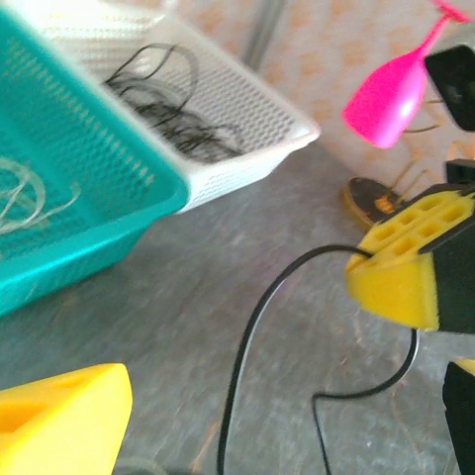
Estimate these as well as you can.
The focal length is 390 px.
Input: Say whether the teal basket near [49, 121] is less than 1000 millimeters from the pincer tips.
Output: Yes
